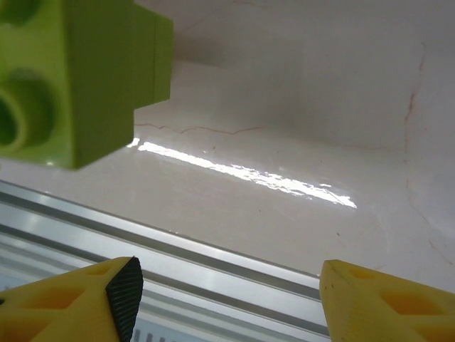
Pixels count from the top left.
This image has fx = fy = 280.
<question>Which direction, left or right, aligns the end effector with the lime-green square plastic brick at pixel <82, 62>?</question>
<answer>Left</answer>
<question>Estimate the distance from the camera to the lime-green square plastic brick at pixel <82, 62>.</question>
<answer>Approx. 0.059m</answer>
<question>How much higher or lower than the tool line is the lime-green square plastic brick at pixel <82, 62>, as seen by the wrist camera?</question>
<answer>0.066m up</answer>
